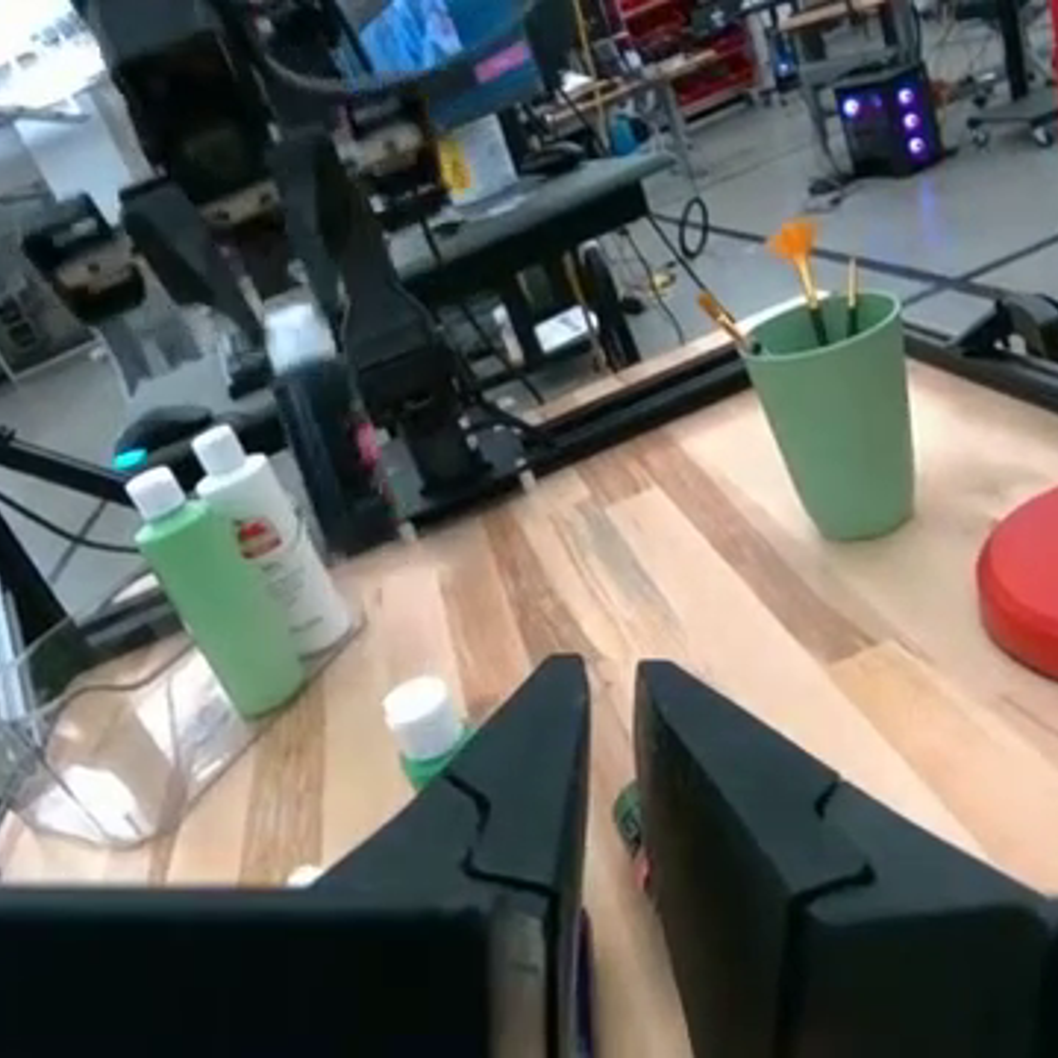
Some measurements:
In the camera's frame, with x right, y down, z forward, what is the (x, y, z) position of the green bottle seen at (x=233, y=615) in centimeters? (-18.3, 4.9, 59.4)
